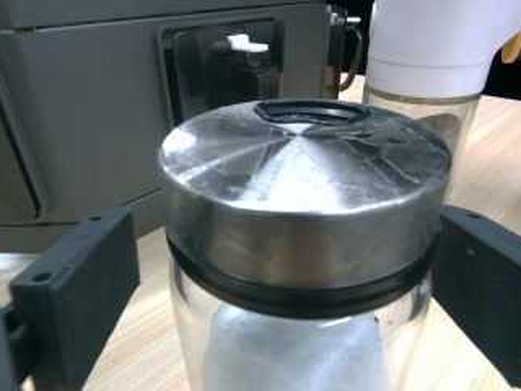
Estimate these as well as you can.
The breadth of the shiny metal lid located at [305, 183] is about 4.8cm.
